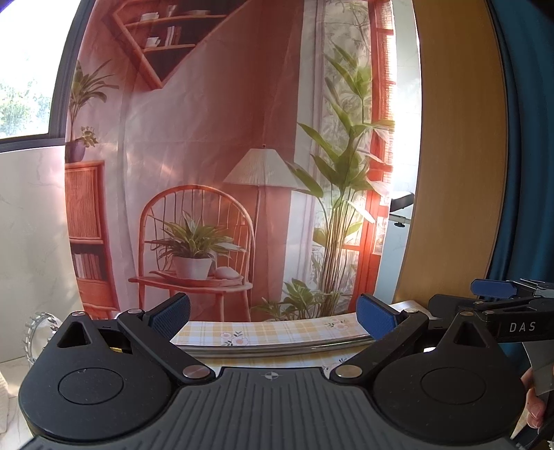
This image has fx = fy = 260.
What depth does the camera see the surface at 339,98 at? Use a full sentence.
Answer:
The range from the camera to the surface at 339,98 is 0.787 metres.
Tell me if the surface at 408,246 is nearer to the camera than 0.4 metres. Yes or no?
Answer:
No
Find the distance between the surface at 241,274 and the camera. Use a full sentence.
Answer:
The camera is separated from the surface at 241,274 by 0.919 metres.
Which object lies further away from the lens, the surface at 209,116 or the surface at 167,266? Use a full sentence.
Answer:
As for the surface at 209,116 and the surface at 167,266, the farther away is the surface at 167,266.
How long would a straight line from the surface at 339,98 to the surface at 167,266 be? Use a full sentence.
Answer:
The surface at 339,98 and the surface at 167,266 are 0.848 metres apart.
